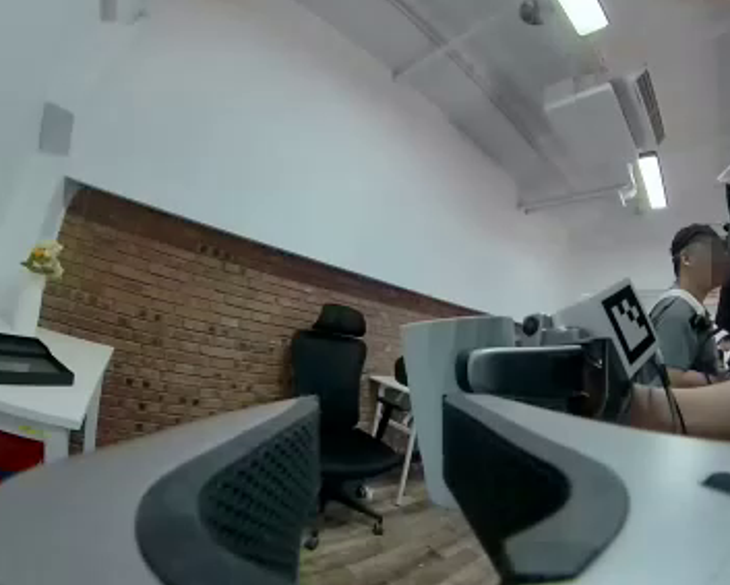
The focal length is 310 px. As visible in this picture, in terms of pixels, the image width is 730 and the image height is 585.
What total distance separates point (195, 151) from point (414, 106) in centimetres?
172.1

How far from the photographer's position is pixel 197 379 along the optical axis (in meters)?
1.543

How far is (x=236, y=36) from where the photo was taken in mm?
1360

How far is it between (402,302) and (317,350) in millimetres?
844

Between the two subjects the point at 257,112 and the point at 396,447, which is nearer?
the point at 257,112

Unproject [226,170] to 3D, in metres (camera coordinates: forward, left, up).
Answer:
(1.442, 0.710, 0.605)

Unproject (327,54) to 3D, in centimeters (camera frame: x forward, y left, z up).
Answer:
(171.9, 26.7, 156.8)

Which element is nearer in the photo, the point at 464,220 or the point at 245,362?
the point at 245,362

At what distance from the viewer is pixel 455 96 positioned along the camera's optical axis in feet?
7.303

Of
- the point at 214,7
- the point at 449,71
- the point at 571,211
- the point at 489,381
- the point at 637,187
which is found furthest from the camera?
the point at 571,211

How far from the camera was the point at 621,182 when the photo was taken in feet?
8.205

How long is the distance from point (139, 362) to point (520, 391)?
172.1 cm

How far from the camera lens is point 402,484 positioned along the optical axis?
6.023 ft

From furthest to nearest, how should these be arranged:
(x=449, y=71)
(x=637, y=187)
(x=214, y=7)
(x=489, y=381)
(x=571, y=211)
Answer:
(x=571, y=211) > (x=637, y=187) > (x=449, y=71) > (x=214, y=7) > (x=489, y=381)

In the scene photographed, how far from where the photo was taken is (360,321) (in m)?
1.923

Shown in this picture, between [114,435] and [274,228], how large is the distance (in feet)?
4.452

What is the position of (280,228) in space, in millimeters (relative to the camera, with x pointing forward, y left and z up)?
(1641, 462, 342)

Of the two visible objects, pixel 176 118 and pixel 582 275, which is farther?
pixel 582 275

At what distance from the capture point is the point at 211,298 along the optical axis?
1575mm

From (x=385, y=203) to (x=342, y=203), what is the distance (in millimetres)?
354

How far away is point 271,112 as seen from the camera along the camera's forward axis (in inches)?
60.95

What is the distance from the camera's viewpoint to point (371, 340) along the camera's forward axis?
2208 mm

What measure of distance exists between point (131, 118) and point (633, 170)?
3.907m
